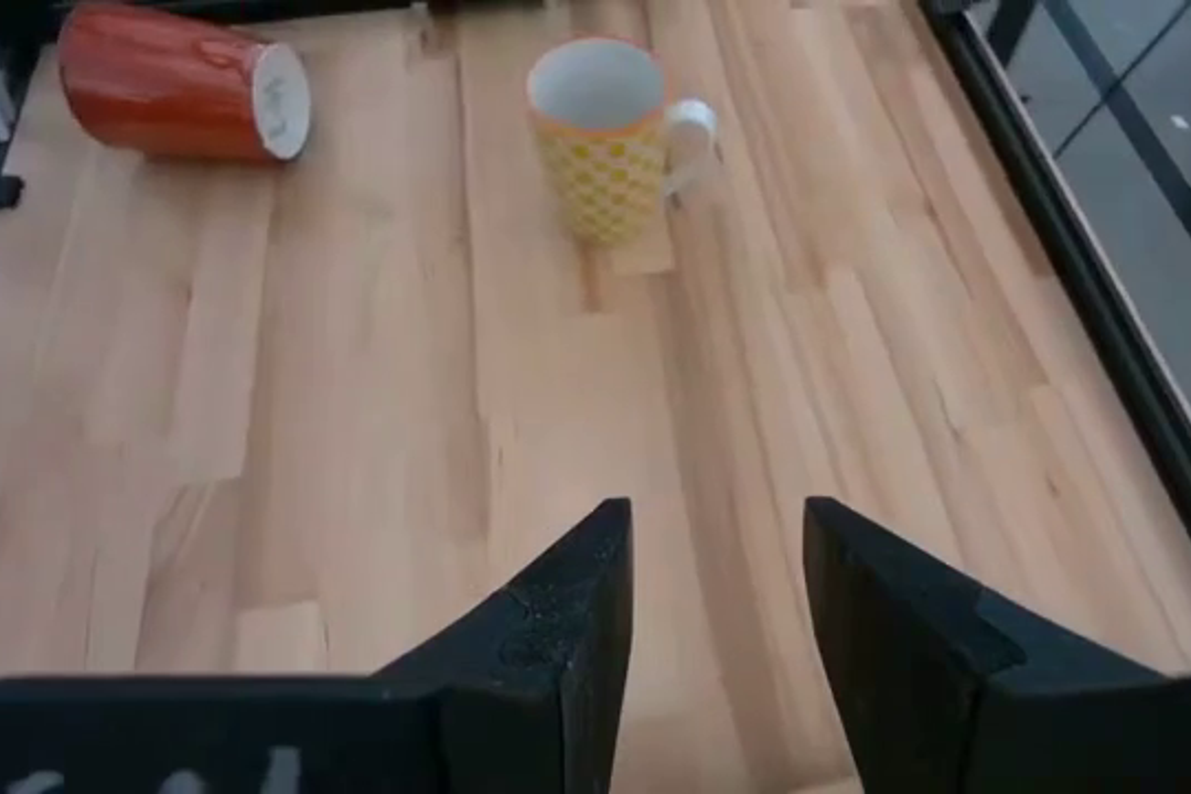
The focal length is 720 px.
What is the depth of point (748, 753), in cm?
34.7
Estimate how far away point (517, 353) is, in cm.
44.7
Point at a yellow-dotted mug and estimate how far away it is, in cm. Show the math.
Location: (583, 69)
Edge pixels: (552, 181), (663, 74)
Span in pixels = sqrt((663 - 552)^2 + (181 - 74)^2) = 154 px
Physical span: about 8.9 cm
Distance from the camera = focal length * physical span / span in pixels = 720 * 8.9 / 154 = 41.6 cm
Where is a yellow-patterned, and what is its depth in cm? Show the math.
Location: (603, 166)
Edge pixels: (551, 183), (659, 181)
Span in pixels = sqrt((659 - 551)^2 + (183 - 181)^2) = 108 px
Physical span: about 6.6 cm
Distance from the camera = focal length * physical span / span in pixels = 720 * 6.6 / 108 = 44.0 cm
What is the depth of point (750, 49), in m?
0.578
